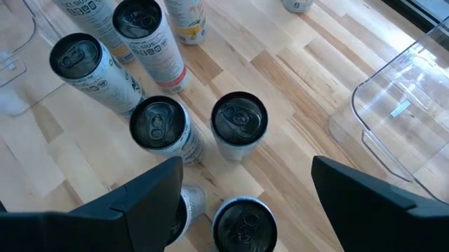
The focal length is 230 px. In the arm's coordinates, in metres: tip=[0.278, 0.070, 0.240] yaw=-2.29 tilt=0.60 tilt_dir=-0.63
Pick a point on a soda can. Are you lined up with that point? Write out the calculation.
Soda can: pixel (163, 129)
Spot straight below the gripper: (244, 176)
Offset right in the image: about -0.080 m
Offset up in the image: about 0.040 m
Image right, in the arm's axes = (cos(yaw), sin(yaw)) = (cos(-2.29), sin(-2.29)) = (-0.659, -0.752)
Image up, in the arm's axes = (-sin(yaw), cos(yaw)) = (0.752, -0.659)
Move = offset right * image right + offset up * image up = -0.080 * (-0.659, -0.752) + 0.040 * (0.752, -0.659) = (0.083, 0.034) m
Target = tip + move = (0.278, 0.070) + (0.083, 0.034) = (0.361, 0.104) m
Distance to move = sqrt(0.083^2 + 0.034^2) = 0.090 m
Lined up (within 0.02 m)? 0.090 >= 0.02, so no
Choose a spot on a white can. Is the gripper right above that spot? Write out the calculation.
White can: pixel (89, 12)
Spot straight below the gripper: (244, 176)
Offset right in the image: about -0.196 m
Offset up in the image: about 0.198 m
Image right, in the arm's axes = (cos(yaw), sin(yaw)) = (cos(-2.29), sin(-2.29)) = (-0.659, -0.752)
Image up, in the arm's axes = (-sin(yaw), cos(yaw)) = (0.752, -0.659)
Move = offset right * image right + offset up * image up = -0.196 * (-0.659, -0.752) + 0.198 * (0.752, -0.659) = (0.278, 0.017) m
Target = tip + move = (0.278, 0.070) + (0.278, 0.017) = (0.556, 0.087) m
Distance to move = sqrt(0.278^2 + 0.017^2) = 0.279 m
Lined up (within 0.02 m)? 0.279 >= 0.02, so no
